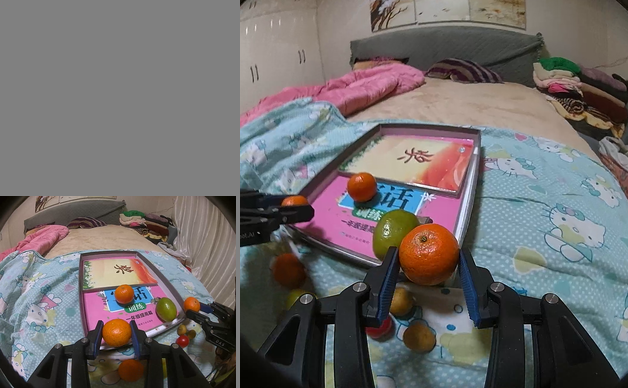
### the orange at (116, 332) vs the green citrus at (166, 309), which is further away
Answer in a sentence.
The green citrus sits farther back.

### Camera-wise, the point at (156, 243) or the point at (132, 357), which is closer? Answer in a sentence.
The point at (132, 357) is nearer.

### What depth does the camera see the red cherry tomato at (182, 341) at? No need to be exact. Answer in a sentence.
Its depth is about 5 in.

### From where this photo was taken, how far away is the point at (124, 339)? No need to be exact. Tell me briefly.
Roughly 4 in from the viewpoint.

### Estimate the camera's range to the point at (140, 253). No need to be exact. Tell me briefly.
Roughly 15 in.

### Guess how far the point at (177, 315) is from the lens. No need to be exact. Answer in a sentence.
It's about 7 in away.

